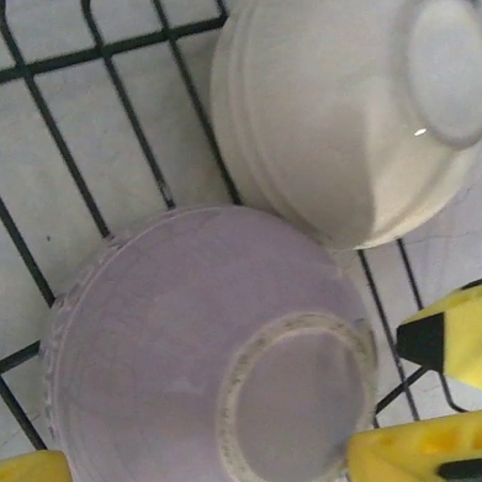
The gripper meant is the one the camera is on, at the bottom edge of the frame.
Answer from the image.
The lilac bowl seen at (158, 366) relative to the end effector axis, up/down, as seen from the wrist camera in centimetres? Estimate: 0.3 cm up.
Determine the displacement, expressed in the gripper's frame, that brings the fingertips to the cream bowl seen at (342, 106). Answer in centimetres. Go 2.1 cm right, 5.9 cm up and 9.1 cm forward.
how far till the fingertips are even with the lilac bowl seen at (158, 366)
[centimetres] Approximately 3.2 cm.
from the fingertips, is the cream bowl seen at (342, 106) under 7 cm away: no
